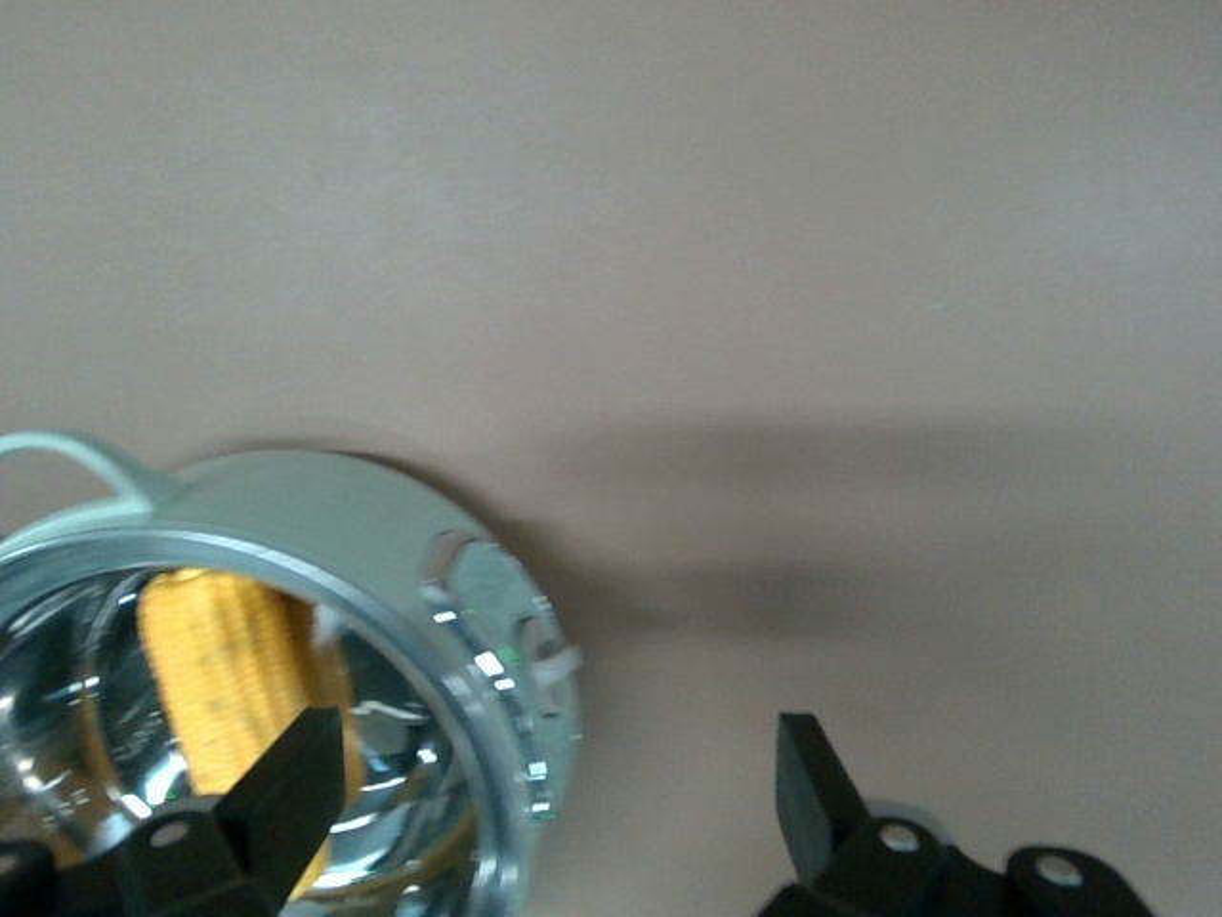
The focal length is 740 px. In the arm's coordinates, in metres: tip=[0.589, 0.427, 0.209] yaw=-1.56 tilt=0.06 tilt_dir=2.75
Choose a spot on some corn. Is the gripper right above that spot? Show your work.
Corn: pixel (235, 660)
Spot straight below the gripper: (599, 509)
Error right in the image: about -0.145 m
Error up in the image: about -0.040 m
Image right, in the arm's axes = (cos(yaw), sin(yaw)) = (cos(-1.56), sin(-1.56)) = (0.011, -1.000)
Image up, in the arm's axes = (-sin(yaw), cos(yaw)) = (1.000, 0.011)
Move = error right * image right + error up * image up = -0.145 * (0.011, -1.000) + (-0.040) * (1.000, 0.011) = (-0.042, 0.145) m
Target = tip + move = (0.589, 0.427) + (-0.042, 0.145) = (0.547, 0.572) m
Distance to move = sqrt((-0.042)^2 + 0.145^2) = 0.151 m
Lined up (within 0.02 m)? 0.151 >= 0.02, so no
